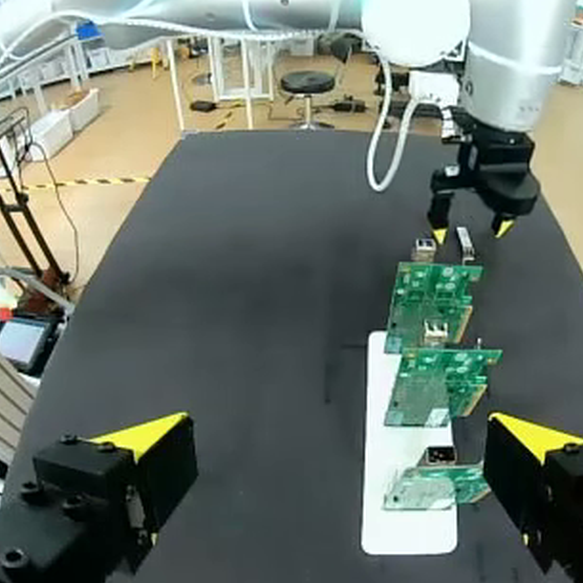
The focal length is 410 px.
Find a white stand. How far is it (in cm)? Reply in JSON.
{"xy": [394, 450], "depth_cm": 33.8}
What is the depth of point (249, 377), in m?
0.386
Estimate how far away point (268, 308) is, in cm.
44.9
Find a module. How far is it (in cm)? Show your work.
Pixel: (432, 297)
Edge pixels: (390, 307), (470, 311)
Size in pixels = sqrt((470 - 390)**2 + (311 - 307)**2) = 80 px
Physical size ~ 6.8 cm
Depth = focal length * physical size / size in pixels = 410 * 6.8 / 80 = 34.9 cm
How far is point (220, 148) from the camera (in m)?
0.702
